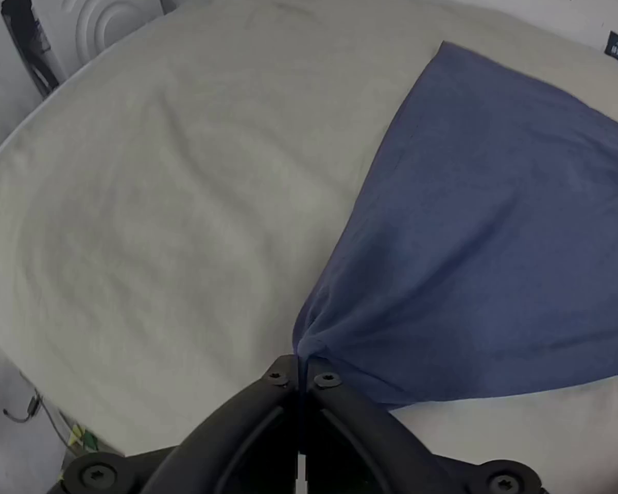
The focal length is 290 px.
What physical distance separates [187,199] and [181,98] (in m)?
0.184

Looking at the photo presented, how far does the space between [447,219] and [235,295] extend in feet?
0.509

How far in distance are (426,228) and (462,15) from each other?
2.378 ft

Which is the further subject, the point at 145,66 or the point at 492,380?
the point at 145,66

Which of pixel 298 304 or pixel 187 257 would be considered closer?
pixel 298 304

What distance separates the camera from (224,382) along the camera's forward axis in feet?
0.492

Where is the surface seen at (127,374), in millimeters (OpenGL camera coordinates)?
(-114, -83, -152)

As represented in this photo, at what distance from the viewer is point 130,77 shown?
0.380m

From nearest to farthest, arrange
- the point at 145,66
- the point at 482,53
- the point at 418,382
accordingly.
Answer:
the point at 418,382, the point at 482,53, the point at 145,66

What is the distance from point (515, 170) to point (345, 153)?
0.160 meters

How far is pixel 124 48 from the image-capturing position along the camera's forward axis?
50.0cm

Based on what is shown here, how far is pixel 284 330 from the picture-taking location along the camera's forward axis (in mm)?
165

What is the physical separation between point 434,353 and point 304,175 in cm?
15.7

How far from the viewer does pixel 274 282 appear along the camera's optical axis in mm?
180

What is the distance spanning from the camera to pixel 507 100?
273 millimetres

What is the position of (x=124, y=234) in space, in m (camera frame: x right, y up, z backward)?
(-0.148, 0.008, -0.206)

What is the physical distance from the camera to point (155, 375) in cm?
15.3

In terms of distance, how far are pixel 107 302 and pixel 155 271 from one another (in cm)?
4.4

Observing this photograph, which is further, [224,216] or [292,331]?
[224,216]

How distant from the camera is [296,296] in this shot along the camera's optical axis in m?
0.174

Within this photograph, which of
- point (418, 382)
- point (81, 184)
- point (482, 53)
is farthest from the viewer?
point (482, 53)

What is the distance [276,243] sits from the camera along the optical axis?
0.194 metres

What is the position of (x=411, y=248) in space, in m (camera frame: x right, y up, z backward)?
(0.068, -0.002, -0.186)
